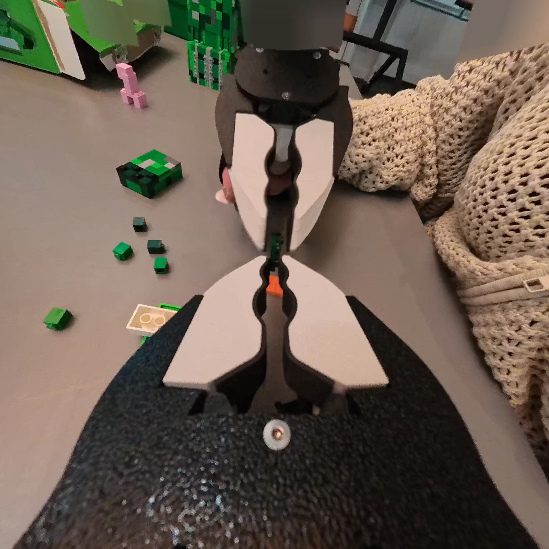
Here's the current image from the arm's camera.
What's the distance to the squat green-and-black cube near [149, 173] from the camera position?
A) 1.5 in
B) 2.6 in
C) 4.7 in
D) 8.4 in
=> D) 8.4 in
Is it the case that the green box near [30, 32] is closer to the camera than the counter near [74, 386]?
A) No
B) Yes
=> A) No
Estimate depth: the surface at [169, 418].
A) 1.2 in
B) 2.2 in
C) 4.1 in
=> B) 2.2 in
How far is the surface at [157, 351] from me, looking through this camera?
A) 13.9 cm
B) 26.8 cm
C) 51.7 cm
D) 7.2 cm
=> D) 7.2 cm
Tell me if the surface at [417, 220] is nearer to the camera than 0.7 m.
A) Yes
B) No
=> A) Yes
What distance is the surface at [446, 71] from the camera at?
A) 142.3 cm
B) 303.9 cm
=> B) 303.9 cm
